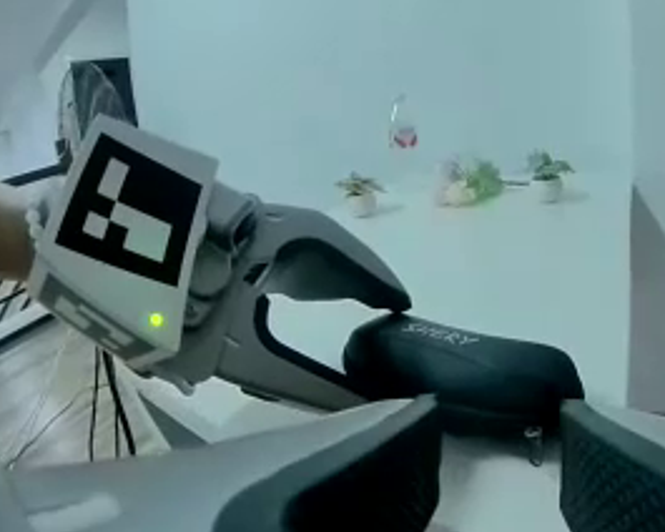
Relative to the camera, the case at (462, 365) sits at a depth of 18.4 cm.
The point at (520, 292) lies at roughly 33.2 cm from the camera.
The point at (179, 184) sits 17.8 cm from the camera.
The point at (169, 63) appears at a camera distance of 182.4 cm.
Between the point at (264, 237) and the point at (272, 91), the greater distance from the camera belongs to the point at (272, 91).
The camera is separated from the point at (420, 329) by 20.9 cm.
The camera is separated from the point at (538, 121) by 69.8 cm.
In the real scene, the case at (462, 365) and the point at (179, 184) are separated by 15.8 cm, point to point.
